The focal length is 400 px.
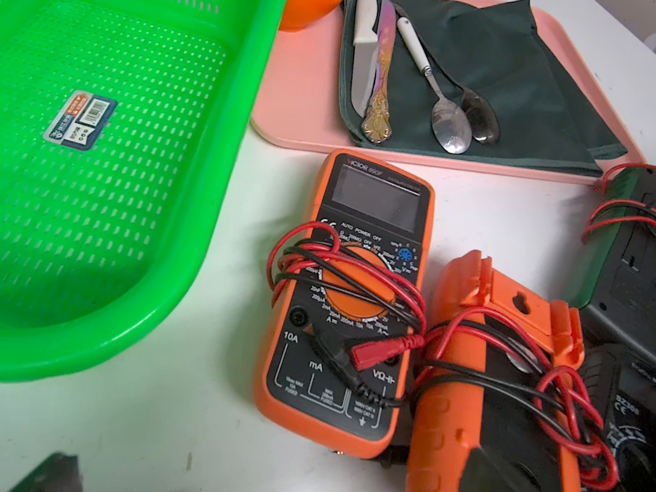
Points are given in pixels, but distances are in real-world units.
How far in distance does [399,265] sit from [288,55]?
0.241 metres

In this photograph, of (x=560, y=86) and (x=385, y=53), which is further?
(x=560, y=86)

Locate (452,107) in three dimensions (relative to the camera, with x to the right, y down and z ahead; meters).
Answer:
(0.110, -0.119, 0.388)

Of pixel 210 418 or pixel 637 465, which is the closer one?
pixel 210 418

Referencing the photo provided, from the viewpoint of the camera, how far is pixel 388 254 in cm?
25.1

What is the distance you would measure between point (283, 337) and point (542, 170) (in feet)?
0.985

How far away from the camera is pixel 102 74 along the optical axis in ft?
1.012

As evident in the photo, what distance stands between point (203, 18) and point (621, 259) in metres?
0.383

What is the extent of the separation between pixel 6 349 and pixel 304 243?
0.151 m

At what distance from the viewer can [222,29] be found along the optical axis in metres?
0.364

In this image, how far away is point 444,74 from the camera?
429 millimetres

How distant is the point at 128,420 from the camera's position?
203 mm

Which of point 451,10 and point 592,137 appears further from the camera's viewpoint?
point 451,10

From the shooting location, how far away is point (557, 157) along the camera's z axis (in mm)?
400

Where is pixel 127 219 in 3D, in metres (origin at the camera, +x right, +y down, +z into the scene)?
(-0.135, -0.017, 0.254)

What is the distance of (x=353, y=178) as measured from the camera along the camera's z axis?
0.275m

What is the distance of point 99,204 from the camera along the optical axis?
0.253 meters

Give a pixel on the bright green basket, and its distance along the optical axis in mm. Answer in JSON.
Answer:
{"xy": [14, 359], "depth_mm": 118}
